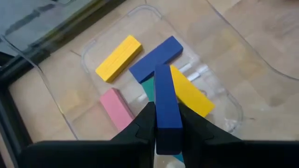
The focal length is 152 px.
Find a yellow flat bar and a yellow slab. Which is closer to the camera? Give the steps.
Yellow flat bar: at (118, 57), depth ~ 21.0 cm
Yellow slab: at (191, 95), depth ~ 18.7 cm
Comparison: 18.7 < 21.0
Answer: yellow slab
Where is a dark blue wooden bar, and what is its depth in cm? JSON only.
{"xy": [166, 110], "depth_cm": 8.8}
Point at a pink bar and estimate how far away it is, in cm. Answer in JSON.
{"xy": [116, 108], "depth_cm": 20.3}
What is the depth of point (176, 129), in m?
0.08
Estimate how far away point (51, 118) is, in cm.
23.0
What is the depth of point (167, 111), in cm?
8.7
